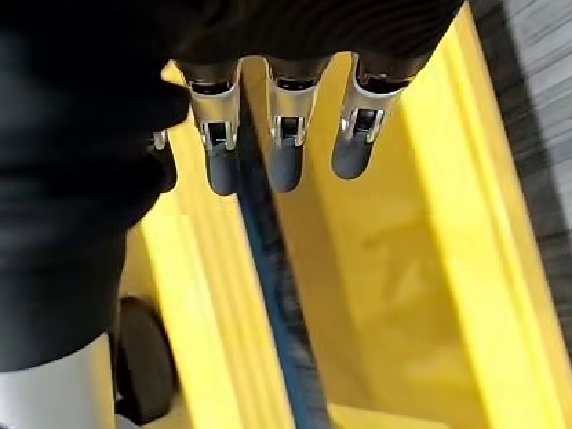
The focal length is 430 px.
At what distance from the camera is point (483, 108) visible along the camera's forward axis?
0.412m

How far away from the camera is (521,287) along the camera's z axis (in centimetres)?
39.0

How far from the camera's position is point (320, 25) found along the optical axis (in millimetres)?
83

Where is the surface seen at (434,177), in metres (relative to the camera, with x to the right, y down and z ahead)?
(0.151, -0.036, 0.458)

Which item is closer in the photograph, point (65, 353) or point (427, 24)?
point (65, 353)

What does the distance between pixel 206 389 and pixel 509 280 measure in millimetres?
296

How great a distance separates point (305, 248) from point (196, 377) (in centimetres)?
50.4

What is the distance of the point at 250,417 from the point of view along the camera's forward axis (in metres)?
0.214

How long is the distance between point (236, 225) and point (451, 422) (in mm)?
418

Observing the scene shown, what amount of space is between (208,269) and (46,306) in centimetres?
16.5

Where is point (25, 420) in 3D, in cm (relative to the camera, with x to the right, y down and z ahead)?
(-4.1, 3.2, 6.3)

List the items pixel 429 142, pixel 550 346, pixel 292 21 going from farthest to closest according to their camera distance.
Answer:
1. pixel 429 142
2. pixel 550 346
3. pixel 292 21

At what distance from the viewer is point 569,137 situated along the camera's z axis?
0.502m

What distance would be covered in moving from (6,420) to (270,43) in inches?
3.15

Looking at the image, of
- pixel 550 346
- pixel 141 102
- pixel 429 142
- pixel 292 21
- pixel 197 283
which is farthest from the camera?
pixel 429 142

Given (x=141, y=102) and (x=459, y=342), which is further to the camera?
(x=459, y=342)

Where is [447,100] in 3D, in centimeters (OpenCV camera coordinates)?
(14.9, -10.5, 42.7)

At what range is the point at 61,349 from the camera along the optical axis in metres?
0.061

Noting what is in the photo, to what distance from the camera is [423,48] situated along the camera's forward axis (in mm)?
99

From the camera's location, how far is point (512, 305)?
40.1cm

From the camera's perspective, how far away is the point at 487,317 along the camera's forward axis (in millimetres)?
428

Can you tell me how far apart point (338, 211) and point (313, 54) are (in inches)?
21.26

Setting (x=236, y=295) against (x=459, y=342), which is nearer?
(x=236, y=295)
